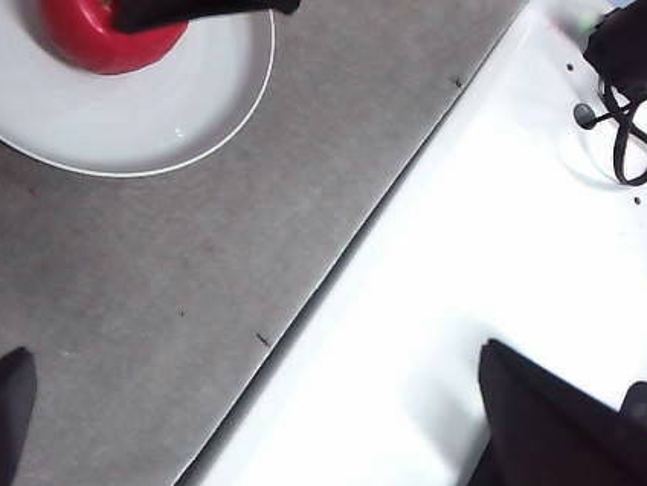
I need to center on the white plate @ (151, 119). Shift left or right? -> left
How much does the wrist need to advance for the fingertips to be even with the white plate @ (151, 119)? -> 26.0 cm ahead.
